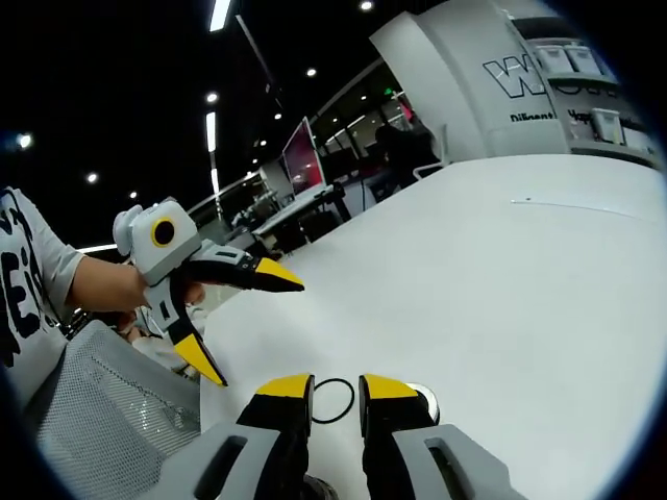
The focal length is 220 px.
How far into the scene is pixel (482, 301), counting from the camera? 0.169 m or so.
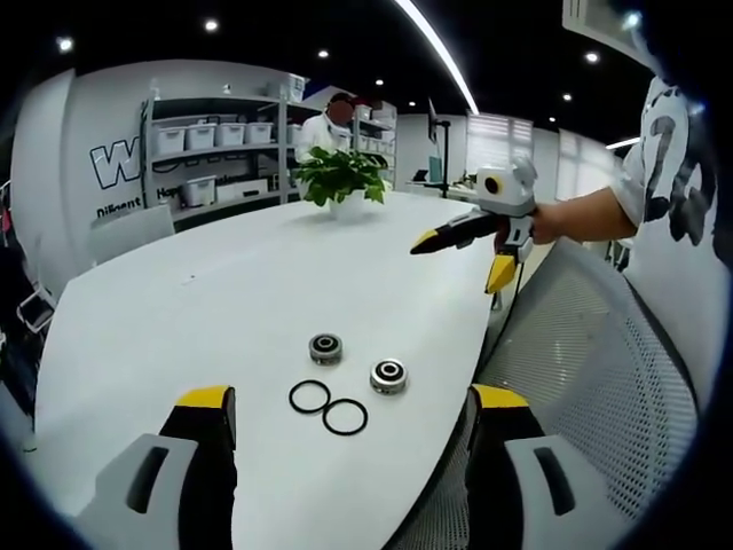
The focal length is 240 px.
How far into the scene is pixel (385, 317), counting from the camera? 0.376 m or so.
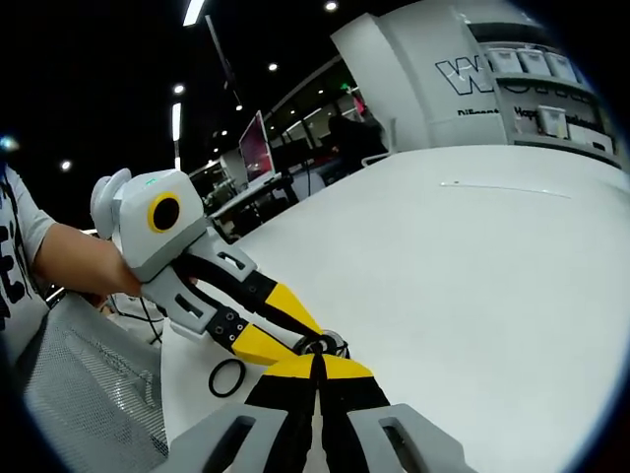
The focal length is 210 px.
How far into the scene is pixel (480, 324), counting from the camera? 0.109 m or so.
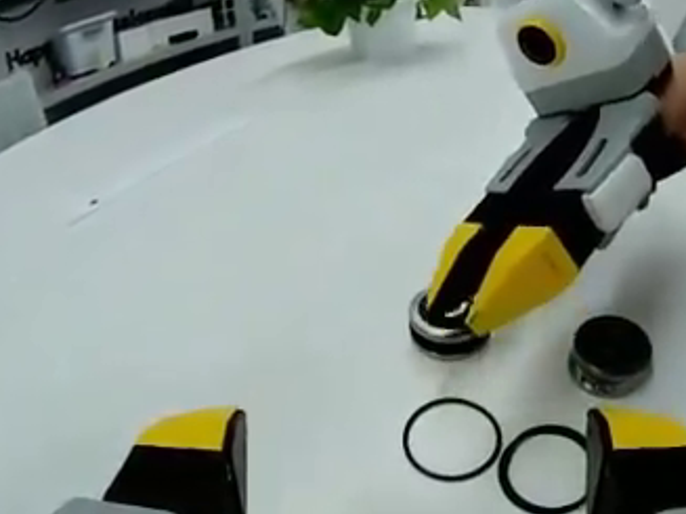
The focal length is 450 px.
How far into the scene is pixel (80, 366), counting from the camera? 0.249 m or so.
